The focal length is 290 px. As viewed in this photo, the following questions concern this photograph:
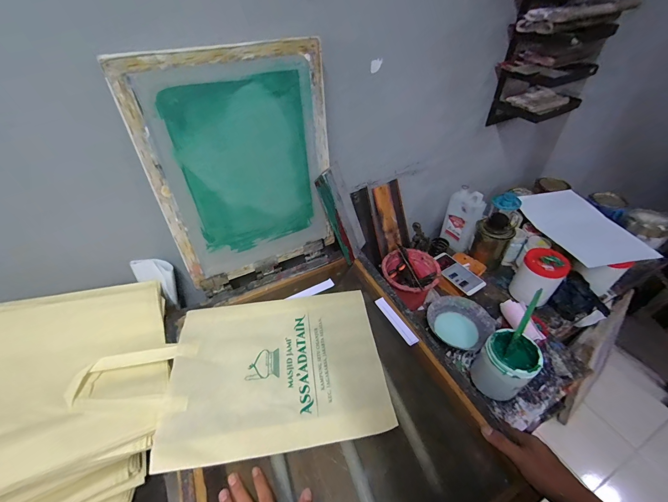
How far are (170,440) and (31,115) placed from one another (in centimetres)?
66.4

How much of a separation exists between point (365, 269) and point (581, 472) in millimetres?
1349

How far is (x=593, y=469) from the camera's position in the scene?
117.1 cm

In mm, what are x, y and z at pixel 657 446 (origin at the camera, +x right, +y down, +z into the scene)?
(1252, 756, 1124)

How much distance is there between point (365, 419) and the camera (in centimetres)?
49.3

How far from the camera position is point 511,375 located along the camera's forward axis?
564 millimetres

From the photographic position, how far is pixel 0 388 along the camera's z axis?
1.626 feet

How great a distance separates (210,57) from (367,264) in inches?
20.98

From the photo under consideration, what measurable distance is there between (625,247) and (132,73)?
4.234ft

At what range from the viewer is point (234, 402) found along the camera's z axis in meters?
0.52

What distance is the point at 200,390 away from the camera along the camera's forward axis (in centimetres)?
52.3

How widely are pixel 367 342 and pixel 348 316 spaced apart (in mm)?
74

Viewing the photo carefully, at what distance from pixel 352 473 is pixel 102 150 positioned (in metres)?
0.84

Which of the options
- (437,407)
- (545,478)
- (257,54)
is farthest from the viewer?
(437,407)

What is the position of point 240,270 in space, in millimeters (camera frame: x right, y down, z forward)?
(-225, 48, 698)

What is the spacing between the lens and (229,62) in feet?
1.62

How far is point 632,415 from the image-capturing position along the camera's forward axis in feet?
3.96

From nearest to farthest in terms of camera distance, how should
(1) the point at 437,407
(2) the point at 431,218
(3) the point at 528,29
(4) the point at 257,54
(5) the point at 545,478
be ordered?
(5) the point at 545,478 → (4) the point at 257,54 → (1) the point at 437,407 → (3) the point at 528,29 → (2) the point at 431,218

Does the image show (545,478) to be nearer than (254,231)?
Yes

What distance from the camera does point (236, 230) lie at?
647 mm

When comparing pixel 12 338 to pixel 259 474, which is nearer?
pixel 259 474

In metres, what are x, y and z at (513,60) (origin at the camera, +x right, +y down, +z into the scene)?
(0.512, -0.543, 0.826)

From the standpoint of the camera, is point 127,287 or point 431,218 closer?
point 127,287
